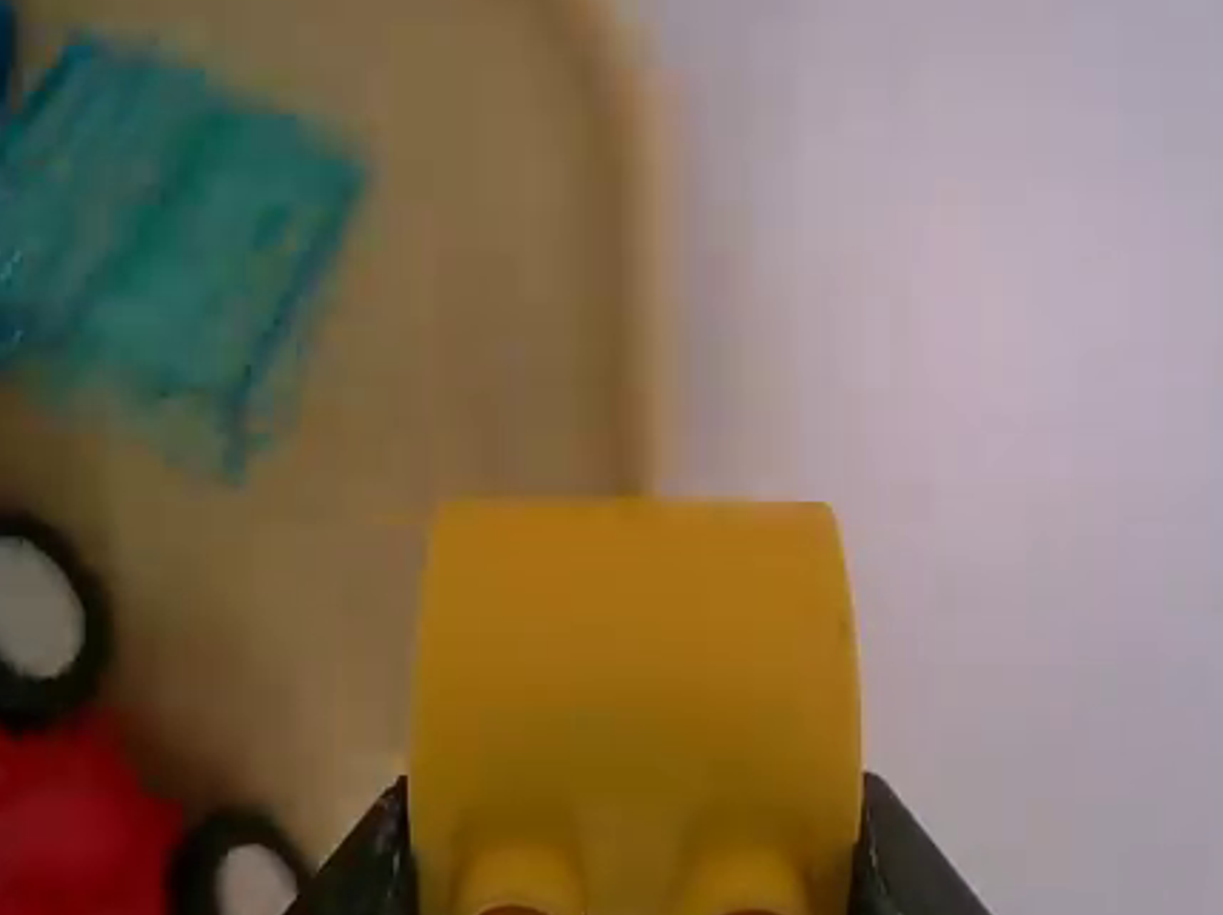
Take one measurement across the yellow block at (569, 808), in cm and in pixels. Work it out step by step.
Actual size ≈ 3.3 cm
Opposite edges: (409, 808), (862, 808)
Size in pixels = 862 − 409 = 453 px
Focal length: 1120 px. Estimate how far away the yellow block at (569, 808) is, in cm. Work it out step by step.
Distance from the camera = focal length × actual size / size in pixels = 1120 × 3.3 / 453 = 8.2 cm
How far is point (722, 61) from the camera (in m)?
0.13
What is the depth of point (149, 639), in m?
0.15
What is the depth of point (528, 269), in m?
0.14
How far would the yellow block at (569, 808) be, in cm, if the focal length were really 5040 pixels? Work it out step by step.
Distance from the camera = focal length × actual size / size in pixels = 5040 × 3.3 / 453 = 36.7 cm
